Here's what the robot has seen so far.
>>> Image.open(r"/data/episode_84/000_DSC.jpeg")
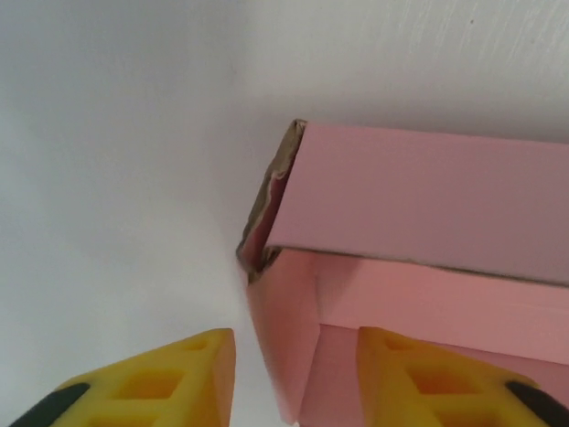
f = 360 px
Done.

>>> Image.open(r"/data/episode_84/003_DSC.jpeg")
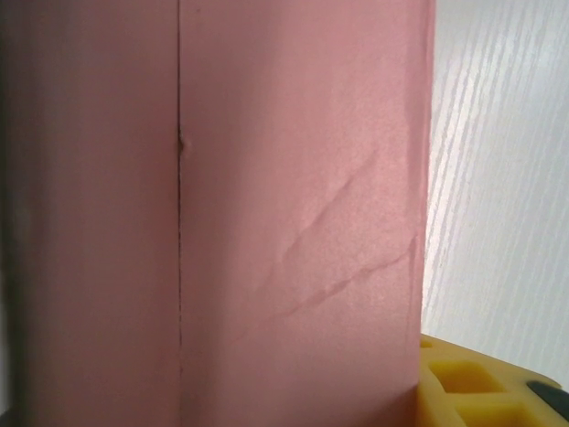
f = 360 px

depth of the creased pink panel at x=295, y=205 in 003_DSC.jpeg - 2.3 inches
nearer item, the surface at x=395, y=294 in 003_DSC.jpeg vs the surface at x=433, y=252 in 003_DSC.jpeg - The surface at x=395, y=294 in 003_DSC.jpeg
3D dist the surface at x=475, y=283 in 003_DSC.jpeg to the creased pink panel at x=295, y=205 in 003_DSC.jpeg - 5.5 inches
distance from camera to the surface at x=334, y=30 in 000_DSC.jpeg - 3.6 inches
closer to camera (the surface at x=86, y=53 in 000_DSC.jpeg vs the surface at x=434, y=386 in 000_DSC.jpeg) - The surface at x=434, y=386 in 000_DSC.jpeg
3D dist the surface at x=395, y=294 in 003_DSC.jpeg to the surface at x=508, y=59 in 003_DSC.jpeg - 5.8 inches
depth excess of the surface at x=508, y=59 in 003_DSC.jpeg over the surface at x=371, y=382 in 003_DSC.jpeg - 3.7 inches
